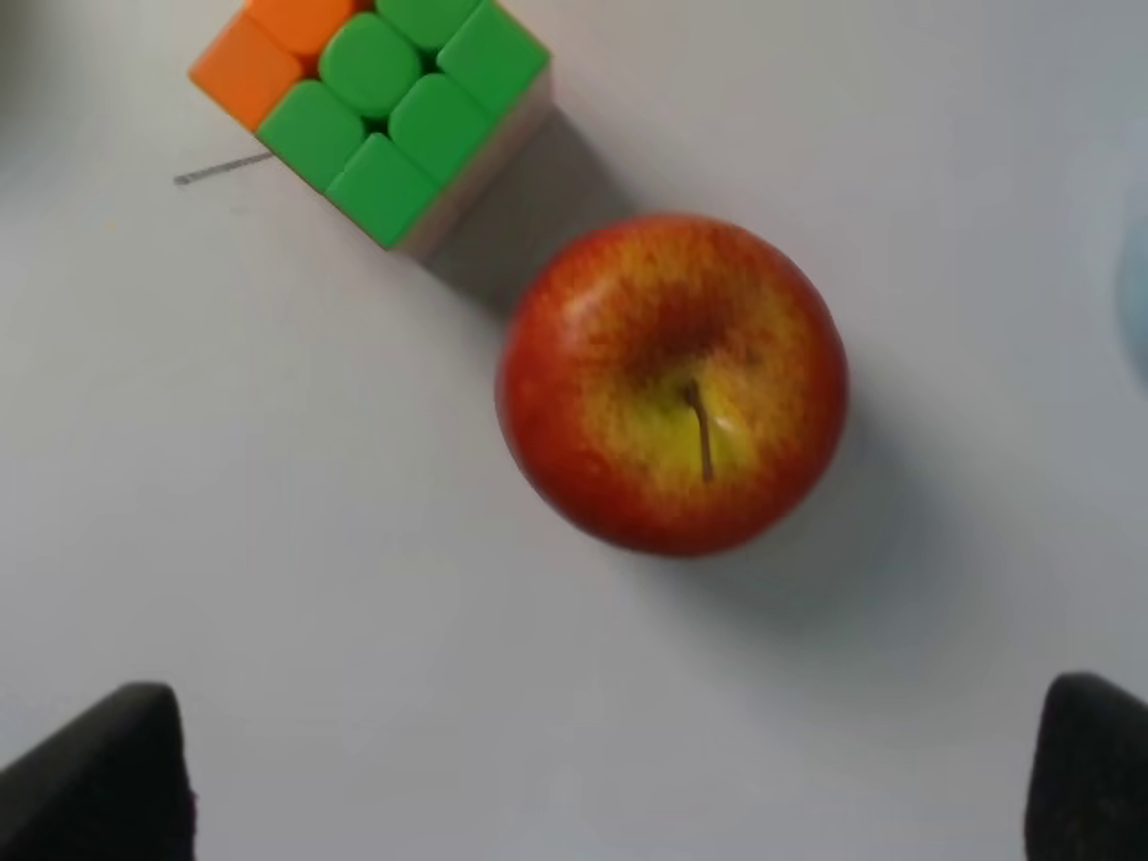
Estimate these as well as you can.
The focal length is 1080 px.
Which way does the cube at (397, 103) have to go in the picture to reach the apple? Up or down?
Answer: down
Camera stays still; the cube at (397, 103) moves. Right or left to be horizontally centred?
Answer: right
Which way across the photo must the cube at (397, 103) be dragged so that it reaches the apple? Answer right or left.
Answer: right
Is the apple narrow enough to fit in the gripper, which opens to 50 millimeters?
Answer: no
